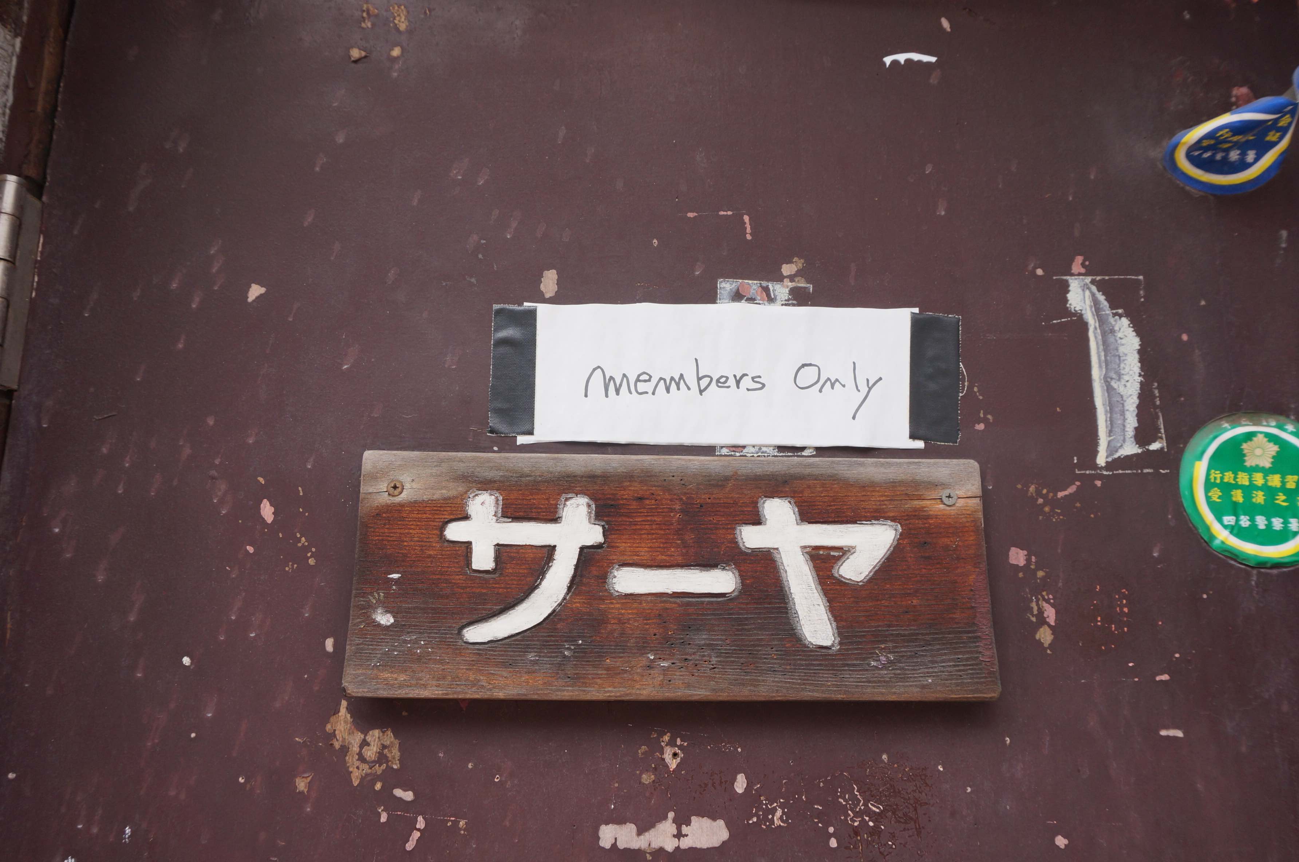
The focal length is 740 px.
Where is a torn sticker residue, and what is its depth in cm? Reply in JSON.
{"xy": [1109, 370], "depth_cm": 36.1}
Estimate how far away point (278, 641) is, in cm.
33.7
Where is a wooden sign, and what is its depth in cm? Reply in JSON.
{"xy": [670, 577], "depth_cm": 33.1}
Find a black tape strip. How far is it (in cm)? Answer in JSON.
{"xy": [512, 370], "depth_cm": 35.3}
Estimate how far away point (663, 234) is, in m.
0.362
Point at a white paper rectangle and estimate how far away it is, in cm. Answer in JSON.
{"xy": [725, 374], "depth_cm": 35.5}
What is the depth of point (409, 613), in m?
0.326
